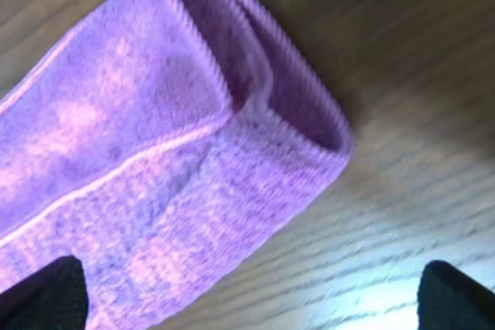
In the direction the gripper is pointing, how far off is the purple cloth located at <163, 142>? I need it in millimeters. 71 mm
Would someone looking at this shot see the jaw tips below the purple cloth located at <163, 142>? yes
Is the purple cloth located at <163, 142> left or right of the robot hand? left
